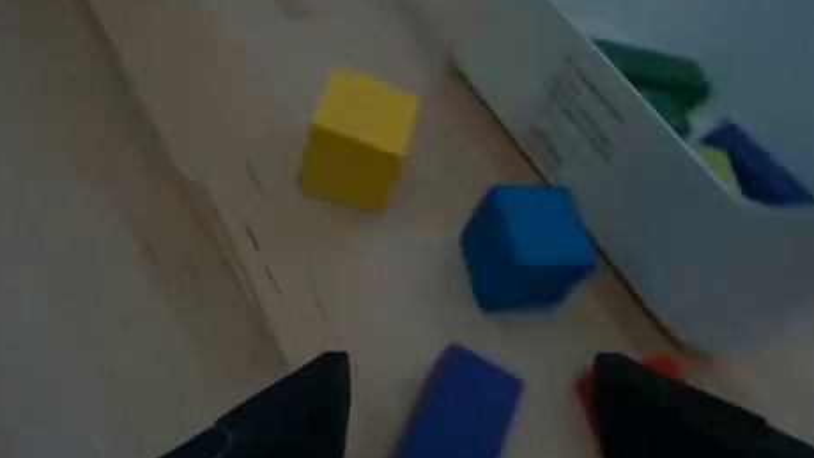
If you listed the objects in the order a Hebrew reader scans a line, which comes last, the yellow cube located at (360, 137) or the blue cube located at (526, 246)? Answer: The yellow cube.
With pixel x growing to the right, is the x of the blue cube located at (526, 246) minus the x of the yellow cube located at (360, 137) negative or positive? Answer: Positive.
